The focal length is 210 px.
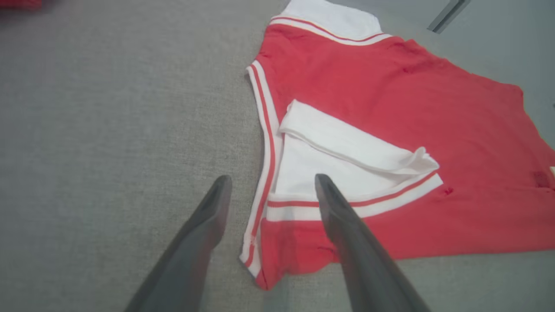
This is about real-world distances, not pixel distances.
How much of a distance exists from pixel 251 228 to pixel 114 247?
0.257 feet

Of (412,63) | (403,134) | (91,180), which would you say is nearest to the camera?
(91,180)

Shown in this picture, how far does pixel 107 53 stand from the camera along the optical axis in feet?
0.515

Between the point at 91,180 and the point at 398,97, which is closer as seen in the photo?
the point at 91,180

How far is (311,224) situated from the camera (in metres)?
0.145

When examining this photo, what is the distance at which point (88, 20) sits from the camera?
0.165 m

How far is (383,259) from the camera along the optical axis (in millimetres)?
64

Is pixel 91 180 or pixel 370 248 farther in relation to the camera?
pixel 91 180

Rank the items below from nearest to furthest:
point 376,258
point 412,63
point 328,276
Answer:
point 376,258
point 328,276
point 412,63

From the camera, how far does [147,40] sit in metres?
0.172

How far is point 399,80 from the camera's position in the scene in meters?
0.238

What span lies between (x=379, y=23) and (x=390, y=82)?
14.2 centimetres

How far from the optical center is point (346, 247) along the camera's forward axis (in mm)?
74

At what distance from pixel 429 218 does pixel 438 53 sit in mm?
295

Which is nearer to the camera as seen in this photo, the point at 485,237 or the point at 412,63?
the point at 485,237

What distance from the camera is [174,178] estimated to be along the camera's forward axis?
137mm

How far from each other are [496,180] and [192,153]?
0.989 feet

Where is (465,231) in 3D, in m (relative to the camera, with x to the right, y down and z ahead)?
(0.166, 0.057, 0.181)

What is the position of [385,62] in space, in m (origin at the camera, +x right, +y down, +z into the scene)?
(0.121, -0.118, 0.236)

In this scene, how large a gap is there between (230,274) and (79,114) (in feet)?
0.471

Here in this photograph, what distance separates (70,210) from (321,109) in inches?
7.30

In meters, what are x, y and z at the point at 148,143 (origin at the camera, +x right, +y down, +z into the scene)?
(-0.086, -0.016, 0.139)

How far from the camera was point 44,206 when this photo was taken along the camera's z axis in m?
0.113
